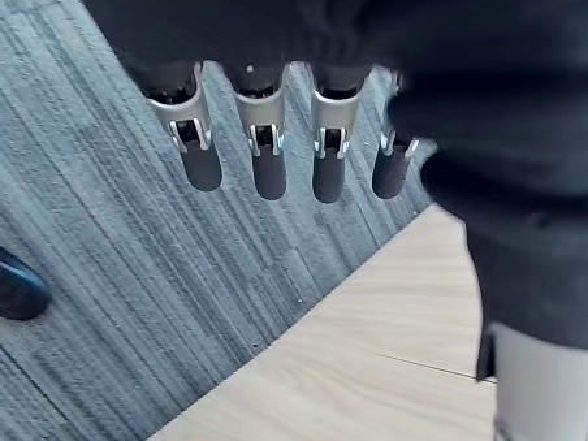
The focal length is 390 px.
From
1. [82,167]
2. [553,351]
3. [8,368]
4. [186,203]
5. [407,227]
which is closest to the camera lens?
[553,351]

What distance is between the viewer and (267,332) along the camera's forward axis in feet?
2.270

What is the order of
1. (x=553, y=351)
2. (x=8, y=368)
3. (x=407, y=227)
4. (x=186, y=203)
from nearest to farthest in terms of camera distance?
1. (x=553, y=351)
2. (x=8, y=368)
3. (x=186, y=203)
4. (x=407, y=227)

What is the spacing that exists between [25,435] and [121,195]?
34.0 cm

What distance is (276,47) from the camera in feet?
0.219

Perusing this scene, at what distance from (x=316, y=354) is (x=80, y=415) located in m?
0.339

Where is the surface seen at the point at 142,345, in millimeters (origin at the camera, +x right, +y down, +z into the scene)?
(-226, 187, 584)

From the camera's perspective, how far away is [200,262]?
64.5 centimetres

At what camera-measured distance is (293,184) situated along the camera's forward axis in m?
0.755

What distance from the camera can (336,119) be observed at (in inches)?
5.55

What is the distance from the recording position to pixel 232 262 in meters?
0.672

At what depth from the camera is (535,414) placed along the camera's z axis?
0.054 meters

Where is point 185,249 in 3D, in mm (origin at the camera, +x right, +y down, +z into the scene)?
(-171, 46, 634)

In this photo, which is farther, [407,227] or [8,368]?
[407,227]

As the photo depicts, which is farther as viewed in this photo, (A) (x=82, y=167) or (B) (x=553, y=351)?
(A) (x=82, y=167)

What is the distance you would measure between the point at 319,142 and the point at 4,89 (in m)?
0.555

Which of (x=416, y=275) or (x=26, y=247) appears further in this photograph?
(x=416, y=275)

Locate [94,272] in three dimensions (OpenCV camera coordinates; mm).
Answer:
(-279, 74, 565)

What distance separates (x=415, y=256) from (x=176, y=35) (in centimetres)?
69.7

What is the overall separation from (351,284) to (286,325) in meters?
0.147

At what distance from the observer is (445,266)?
0.624 m

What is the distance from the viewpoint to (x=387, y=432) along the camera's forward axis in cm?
37.7

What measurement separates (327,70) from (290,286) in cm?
63.4
